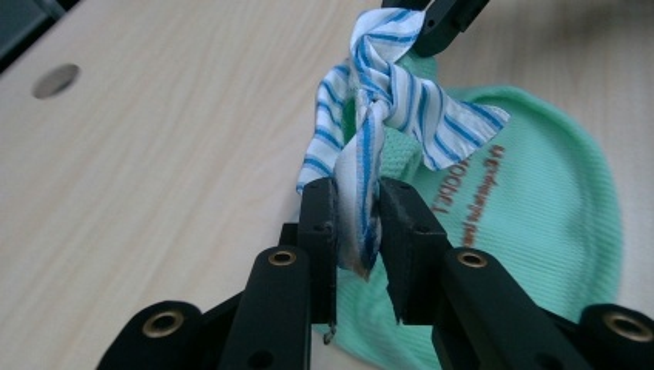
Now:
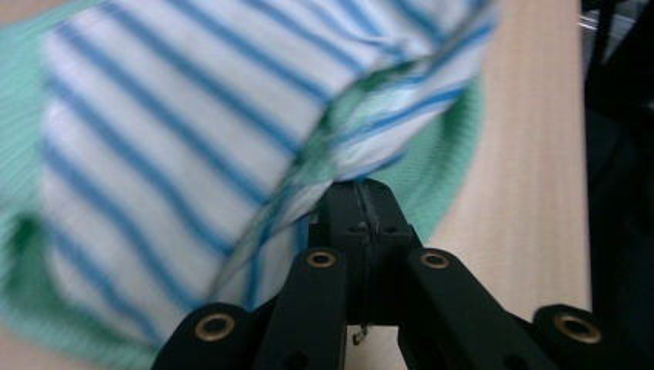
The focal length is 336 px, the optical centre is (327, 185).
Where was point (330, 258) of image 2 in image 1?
on the gripper
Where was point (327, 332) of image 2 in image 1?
on the gripper
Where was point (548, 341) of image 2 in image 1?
on the gripper
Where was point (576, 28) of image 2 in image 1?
out of view
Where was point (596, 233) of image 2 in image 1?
out of view
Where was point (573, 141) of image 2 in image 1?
out of view
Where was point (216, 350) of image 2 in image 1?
on the gripper
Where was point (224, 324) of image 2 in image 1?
on the gripper
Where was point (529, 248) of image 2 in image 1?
out of view
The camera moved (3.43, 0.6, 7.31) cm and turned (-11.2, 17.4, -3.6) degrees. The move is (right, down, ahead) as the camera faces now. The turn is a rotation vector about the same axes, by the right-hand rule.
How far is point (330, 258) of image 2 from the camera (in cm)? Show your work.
Match in image 1: it moves with the camera, so can't triangulate
Depth ≈ 7.0 cm
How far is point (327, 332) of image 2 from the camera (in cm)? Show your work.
Match in image 1: it moves with the camera, so can't triangulate
Depth ≈ 5.2 cm
